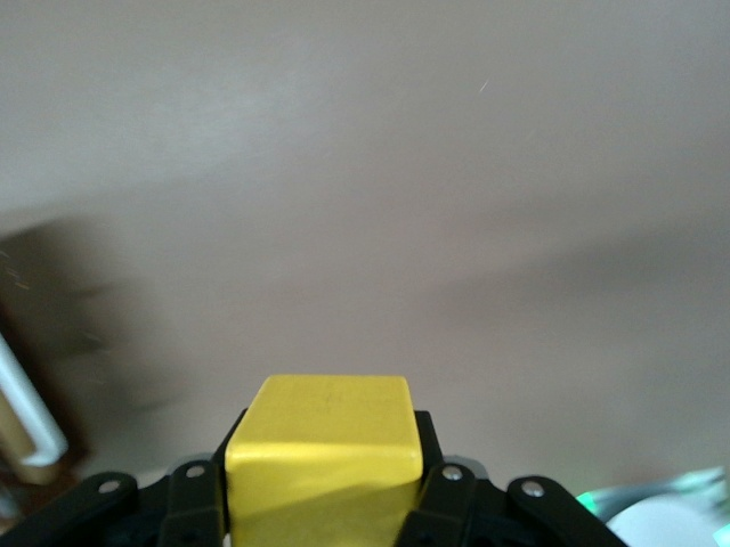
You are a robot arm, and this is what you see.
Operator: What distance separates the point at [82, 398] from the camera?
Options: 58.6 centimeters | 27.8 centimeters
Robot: 58.6 centimeters
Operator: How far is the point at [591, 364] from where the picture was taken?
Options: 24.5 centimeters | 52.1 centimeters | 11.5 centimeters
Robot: 52.1 centimeters
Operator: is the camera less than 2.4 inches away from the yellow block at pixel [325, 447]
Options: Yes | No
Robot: No
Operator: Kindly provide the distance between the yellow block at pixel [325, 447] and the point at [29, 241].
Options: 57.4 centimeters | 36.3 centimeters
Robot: 57.4 centimeters
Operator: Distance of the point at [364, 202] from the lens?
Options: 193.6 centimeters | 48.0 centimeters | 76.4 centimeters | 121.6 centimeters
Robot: 48.0 centimeters
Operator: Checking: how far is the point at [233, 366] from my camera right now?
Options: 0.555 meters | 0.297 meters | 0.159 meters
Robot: 0.555 meters
